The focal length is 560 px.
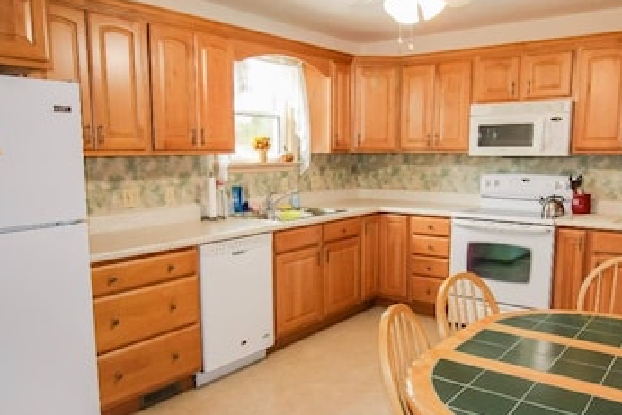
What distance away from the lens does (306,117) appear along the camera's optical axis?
15.5 feet

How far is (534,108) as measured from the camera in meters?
4.17

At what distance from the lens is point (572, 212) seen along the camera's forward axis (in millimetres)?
4221

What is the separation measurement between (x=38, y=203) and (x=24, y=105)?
37 cm

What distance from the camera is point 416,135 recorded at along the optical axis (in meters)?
4.82

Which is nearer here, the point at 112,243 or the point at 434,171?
the point at 112,243

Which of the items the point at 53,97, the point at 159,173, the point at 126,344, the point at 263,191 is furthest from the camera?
the point at 263,191

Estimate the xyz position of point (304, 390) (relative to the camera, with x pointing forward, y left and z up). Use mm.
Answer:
(3284, 34, -1095)

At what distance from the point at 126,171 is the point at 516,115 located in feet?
9.23

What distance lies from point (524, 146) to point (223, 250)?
2380 mm

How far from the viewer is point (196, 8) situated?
3.77 m

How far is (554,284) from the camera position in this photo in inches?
154

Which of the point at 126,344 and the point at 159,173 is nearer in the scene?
the point at 126,344

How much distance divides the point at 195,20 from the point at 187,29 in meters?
0.08

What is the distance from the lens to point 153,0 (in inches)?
138

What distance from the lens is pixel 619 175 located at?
4.18 m

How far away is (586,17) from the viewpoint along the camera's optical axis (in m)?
4.10

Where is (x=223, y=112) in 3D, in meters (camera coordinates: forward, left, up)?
(3.77, 0.57, 0.61)

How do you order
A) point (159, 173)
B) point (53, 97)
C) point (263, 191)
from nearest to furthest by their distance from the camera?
point (53, 97)
point (159, 173)
point (263, 191)

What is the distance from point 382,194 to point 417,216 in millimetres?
914

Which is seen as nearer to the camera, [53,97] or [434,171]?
[53,97]

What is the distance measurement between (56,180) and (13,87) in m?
0.37

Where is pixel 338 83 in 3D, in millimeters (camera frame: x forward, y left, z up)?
(4864, -244, 1040)
